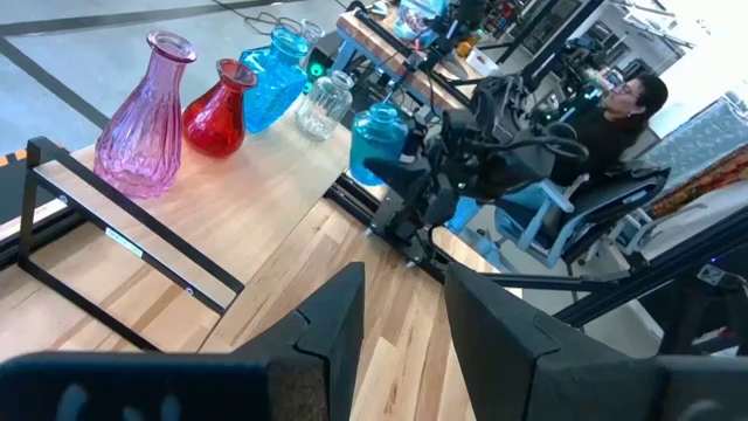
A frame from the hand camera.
gripper lateral delta to the pink vase @ (138, 144) (millimetres; count right as positive): -213
gripper lateral delta to the black frame bar @ (40, 144) (millimetres; count right as positive): -276
gripper lateral delta to the red vase @ (212, 117) (millimetres; use signs: + is right): -188
the black frame bar @ (40, 144) forward separation from fingertips along the gripper's axis (millimetres): 199
the red vase @ (212, 117) forward distance from tips along the gripper's axis (millimetres): 320
Wrist camera up/down from the tool axis toward the red vase @ (212, 117): up
